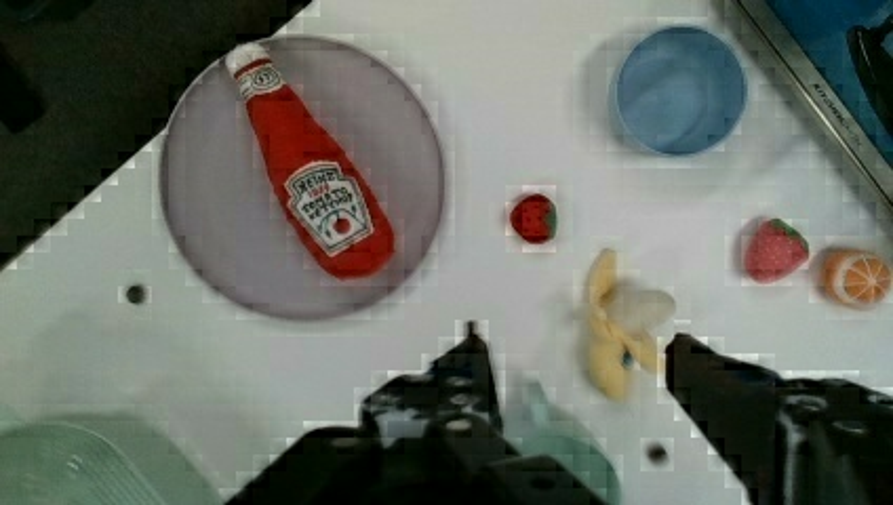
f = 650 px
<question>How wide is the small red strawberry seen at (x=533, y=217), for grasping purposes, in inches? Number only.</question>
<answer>1.6</answer>
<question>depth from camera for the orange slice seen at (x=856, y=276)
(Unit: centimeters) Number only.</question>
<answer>58.6</answer>
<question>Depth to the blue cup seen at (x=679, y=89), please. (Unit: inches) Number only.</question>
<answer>23.2</answer>
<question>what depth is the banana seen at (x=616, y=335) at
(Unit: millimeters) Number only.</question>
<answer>578</answer>
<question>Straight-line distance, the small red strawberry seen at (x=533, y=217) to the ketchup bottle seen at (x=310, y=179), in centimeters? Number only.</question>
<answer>20.2</answer>
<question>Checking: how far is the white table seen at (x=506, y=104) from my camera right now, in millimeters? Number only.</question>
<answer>596</answer>
